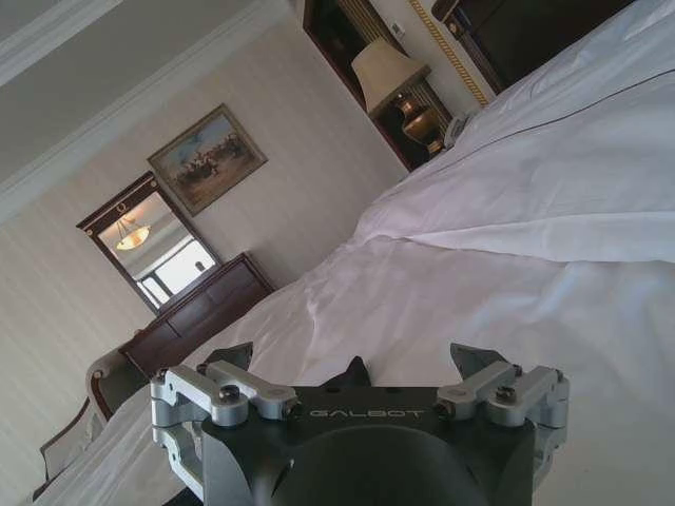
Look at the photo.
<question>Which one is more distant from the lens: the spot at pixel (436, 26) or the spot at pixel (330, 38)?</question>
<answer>spot at pixel (330, 38)</answer>
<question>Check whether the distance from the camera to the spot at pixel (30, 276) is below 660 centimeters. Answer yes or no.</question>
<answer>yes</answer>
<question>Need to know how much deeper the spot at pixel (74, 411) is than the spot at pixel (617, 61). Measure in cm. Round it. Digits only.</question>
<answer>293</answer>
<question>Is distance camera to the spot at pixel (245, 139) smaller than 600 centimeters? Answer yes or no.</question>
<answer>yes</answer>
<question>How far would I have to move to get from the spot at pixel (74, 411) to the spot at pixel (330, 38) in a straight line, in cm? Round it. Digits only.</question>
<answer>379</answer>
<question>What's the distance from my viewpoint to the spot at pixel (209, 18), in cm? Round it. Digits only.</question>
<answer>322</answer>
